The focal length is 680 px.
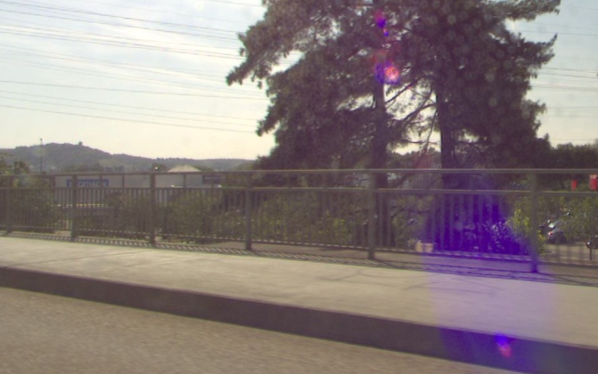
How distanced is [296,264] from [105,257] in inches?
121

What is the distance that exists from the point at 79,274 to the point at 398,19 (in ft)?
43.7

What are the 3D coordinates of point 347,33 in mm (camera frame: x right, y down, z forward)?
(1131, -3385, 15632)

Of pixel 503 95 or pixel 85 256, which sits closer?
pixel 85 256

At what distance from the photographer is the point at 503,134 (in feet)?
55.7

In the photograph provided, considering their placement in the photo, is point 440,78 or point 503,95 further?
point 440,78

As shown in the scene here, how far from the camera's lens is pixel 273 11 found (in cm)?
1631

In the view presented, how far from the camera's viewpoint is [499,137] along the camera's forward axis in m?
17.2

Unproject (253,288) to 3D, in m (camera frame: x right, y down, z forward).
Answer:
(-0.45, 1.03, 7.51)

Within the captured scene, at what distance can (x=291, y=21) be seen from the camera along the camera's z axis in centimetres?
1702

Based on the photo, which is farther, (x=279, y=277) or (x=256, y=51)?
(x=256, y=51)

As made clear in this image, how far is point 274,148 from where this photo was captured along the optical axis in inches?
613

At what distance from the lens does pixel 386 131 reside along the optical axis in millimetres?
16801

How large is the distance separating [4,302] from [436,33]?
11264 mm

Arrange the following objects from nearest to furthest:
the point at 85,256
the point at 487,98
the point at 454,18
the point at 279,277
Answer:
the point at 279,277 < the point at 85,256 < the point at 454,18 < the point at 487,98

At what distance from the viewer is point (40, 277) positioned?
9513 mm

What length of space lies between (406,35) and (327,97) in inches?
123

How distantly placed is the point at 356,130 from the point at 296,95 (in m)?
2.18

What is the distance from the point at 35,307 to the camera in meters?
8.30

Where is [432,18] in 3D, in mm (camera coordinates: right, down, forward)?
(2866, -3499, 14357)

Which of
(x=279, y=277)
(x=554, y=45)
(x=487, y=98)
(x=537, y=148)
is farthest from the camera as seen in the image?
(x=554, y=45)

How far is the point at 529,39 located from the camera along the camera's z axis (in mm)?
16413

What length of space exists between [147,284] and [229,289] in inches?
45.3
